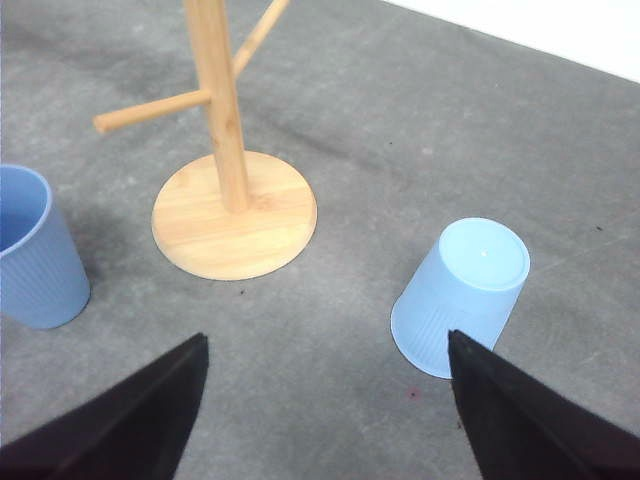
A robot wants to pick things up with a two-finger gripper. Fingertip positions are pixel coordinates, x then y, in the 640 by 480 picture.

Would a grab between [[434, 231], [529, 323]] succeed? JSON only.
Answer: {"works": true}

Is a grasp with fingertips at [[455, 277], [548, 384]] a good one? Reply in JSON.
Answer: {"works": false, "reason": "finger_hits_object"}

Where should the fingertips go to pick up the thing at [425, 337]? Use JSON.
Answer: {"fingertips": [[410, 253], [525, 318]]}

